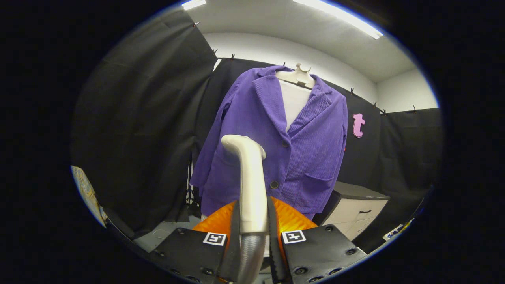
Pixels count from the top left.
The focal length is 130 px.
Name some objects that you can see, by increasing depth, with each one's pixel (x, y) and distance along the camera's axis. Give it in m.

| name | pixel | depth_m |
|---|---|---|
| purple corduroy blazer | [302, 163] | 0.340 |
| white clothes hanger | [300, 77] | 0.407 |
| black curtain | [361, 154] | 0.991 |

